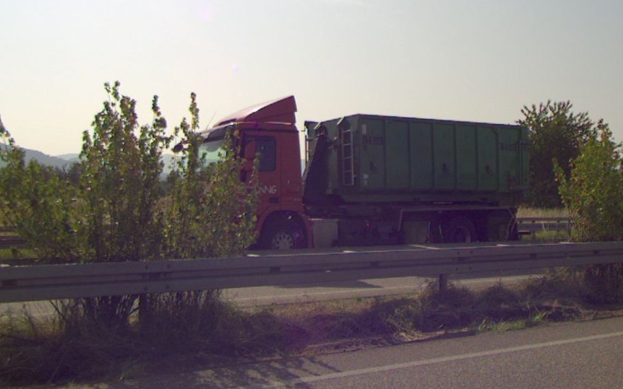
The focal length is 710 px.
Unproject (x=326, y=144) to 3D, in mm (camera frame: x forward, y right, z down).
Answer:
(15969, 304, -1079)

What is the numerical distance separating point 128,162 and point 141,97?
25.0 inches

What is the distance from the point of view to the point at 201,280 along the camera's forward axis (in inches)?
276

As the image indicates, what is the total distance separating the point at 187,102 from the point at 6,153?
1790 millimetres

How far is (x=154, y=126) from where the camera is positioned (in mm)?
6999

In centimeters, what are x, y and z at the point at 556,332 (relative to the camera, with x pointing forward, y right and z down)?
(728, 244, 132)

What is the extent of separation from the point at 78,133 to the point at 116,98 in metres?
0.71

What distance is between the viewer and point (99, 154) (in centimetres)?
645

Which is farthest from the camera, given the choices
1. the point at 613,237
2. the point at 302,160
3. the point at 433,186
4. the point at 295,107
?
the point at 433,186

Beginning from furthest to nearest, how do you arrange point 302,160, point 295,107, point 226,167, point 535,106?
point 535,106
point 295,107
point 302,160
point 226,167

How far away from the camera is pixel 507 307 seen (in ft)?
30.2

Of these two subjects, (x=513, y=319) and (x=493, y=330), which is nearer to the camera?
(x=493, y=330)

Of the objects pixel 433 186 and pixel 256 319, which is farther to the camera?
pixel 433 186

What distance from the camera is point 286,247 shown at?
848 centimetres

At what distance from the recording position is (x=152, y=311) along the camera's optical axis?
6.95 meters

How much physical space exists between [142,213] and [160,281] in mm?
656

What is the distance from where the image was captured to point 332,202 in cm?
1568

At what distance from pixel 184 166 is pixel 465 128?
1242 cm

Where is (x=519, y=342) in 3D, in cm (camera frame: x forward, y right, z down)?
(675, 192, 132)

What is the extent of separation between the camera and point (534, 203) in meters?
19.3

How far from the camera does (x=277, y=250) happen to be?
7461mm

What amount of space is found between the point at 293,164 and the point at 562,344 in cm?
911

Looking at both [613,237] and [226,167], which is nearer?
[226,167]
